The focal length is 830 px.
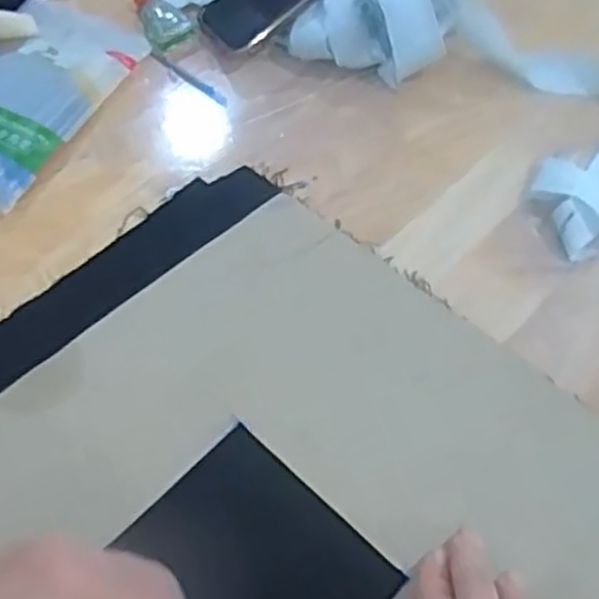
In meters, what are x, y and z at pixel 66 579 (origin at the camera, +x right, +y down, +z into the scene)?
(-0.081, 0.098, 0.288)

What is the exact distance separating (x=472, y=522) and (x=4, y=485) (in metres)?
0.238

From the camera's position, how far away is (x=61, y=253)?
50.9cm

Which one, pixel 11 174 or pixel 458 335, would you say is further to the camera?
pixel 11 174

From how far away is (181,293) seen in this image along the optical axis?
0.483 meters

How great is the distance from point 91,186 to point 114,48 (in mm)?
118

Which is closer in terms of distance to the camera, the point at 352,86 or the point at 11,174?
the point at 11,174

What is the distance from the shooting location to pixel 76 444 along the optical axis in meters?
0.437

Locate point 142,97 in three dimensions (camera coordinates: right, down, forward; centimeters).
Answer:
(-11.2, -14.4, 57.9)

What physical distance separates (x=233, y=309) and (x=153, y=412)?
0.246 ft

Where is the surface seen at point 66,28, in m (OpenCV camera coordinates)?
(-0.172, -0.200, 0.597)

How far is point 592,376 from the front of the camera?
1.542 feet

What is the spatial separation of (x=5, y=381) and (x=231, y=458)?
13.5 cm

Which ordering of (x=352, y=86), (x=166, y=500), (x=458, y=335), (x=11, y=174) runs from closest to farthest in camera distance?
(x=166, y=500), (x=458, y=335), (x=11, y=174), (x=352, y=86)

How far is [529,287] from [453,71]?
178 mm

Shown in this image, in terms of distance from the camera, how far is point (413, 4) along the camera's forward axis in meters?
0.567

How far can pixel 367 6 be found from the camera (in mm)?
557

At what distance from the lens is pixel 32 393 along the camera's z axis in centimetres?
45.0

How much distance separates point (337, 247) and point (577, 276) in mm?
144

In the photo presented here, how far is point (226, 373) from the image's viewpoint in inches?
17.93

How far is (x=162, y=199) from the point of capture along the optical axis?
1.746ft

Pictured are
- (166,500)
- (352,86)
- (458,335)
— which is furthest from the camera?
(352,86)
